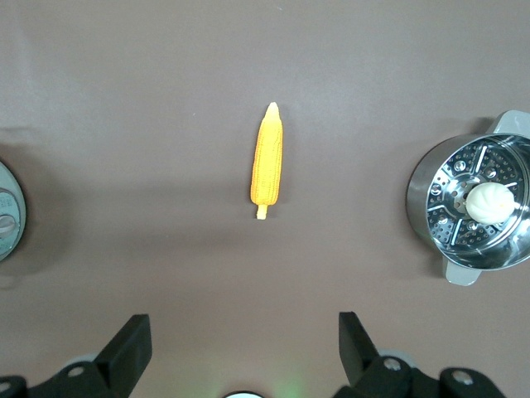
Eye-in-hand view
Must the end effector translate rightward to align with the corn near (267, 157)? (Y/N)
Y
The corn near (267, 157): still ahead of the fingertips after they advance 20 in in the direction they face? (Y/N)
N
